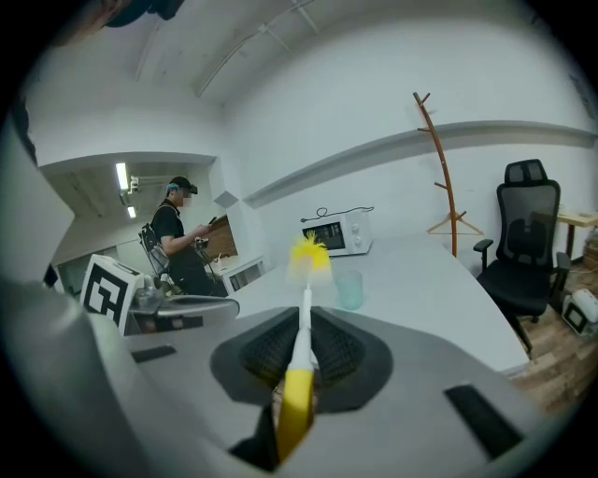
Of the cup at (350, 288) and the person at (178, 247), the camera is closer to the cup.
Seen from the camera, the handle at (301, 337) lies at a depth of 94 millimeters.
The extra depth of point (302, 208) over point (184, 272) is 492 millimeters.
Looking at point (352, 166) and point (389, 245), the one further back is point (352, 166).
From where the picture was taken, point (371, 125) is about 824 millimeters away.
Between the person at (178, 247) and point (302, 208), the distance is 1184 millimeters.
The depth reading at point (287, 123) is 1147 millimeters.
